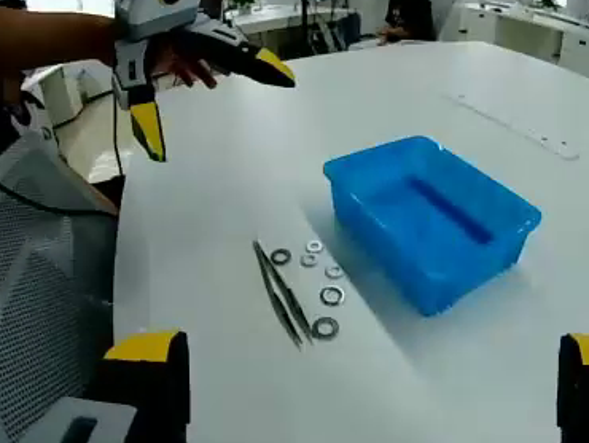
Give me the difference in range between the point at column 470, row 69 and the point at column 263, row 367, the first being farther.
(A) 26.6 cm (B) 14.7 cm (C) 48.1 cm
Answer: C
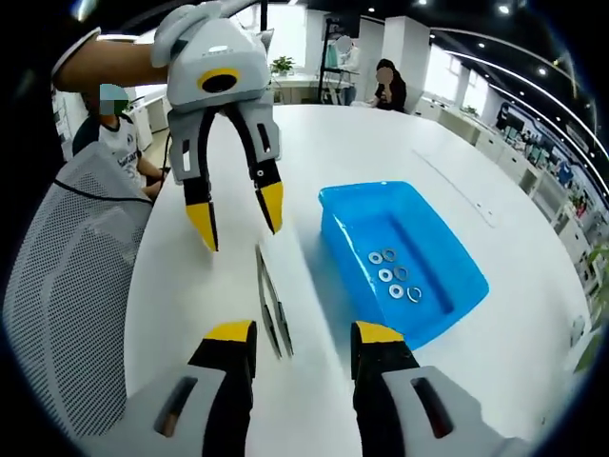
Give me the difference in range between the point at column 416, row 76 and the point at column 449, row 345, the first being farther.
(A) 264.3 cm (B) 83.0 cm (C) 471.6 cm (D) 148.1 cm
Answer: A
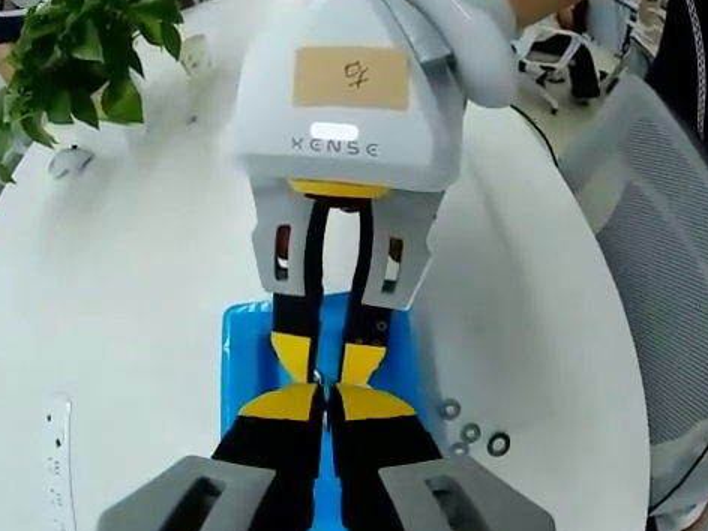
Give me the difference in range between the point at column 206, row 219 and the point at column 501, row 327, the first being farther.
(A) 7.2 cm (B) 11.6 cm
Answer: A
